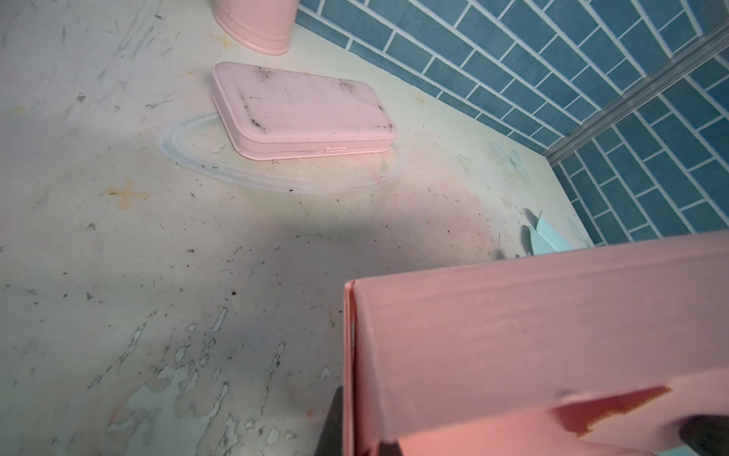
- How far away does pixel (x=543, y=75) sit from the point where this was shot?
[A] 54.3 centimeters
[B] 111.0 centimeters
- A
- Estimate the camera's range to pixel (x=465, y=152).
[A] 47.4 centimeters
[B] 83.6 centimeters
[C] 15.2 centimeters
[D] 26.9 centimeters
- A
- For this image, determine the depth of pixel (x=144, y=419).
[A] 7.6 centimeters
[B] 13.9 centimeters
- B
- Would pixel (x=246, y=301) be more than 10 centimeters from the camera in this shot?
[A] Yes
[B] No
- A
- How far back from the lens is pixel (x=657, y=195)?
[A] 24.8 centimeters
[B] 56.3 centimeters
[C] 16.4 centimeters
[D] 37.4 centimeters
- B
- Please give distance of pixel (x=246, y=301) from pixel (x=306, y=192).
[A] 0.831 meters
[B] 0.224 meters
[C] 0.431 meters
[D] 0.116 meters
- D
